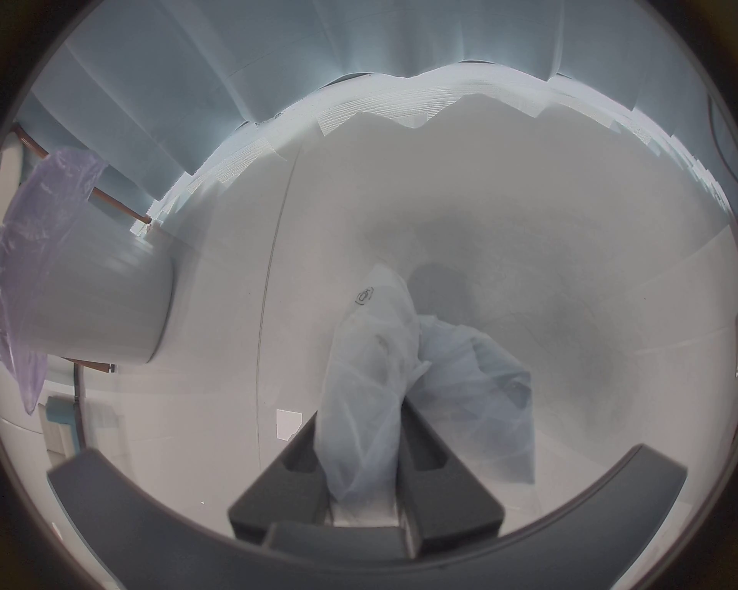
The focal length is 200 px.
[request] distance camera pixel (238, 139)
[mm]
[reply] 266 millimeters
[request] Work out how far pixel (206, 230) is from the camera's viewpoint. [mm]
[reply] 216 millimeters
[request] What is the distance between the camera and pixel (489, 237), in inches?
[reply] 4.4 inches
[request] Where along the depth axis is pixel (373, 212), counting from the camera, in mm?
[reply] 142 millimeters
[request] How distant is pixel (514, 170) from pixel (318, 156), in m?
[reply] 0.188 meters
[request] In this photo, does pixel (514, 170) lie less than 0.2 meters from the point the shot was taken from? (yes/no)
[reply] yes
